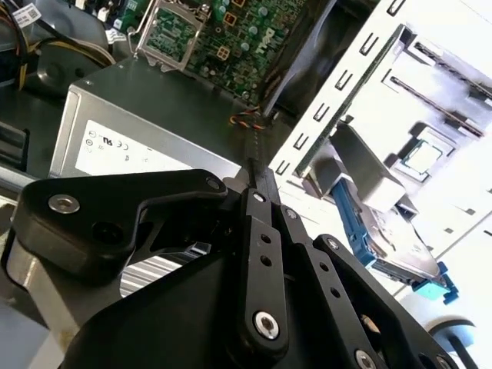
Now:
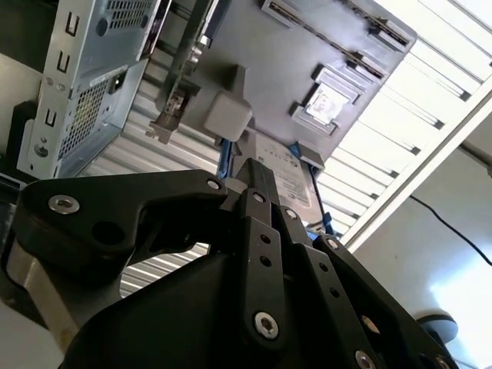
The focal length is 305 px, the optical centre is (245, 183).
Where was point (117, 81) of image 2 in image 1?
hidden
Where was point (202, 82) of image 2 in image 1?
hidden
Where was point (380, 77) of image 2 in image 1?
[479, 135]
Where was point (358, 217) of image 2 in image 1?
[431, 248]
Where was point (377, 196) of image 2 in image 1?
[452, 230]
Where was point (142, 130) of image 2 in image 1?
hidden
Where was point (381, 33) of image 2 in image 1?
[486, 99]
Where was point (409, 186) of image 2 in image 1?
[484, 222]
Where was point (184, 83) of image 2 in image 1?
hidden
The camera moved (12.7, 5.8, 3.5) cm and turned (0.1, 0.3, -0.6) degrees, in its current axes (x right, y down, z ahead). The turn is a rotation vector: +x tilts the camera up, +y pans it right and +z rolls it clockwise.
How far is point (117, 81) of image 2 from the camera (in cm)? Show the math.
Match in image 1: hidden, so can't triangulate
Estimated depth ≈ 30.4 cm
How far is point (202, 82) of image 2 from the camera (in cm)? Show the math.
Match in image 1: hidden, so can't triangulate
Estimated depth ≈ 33.6 cm
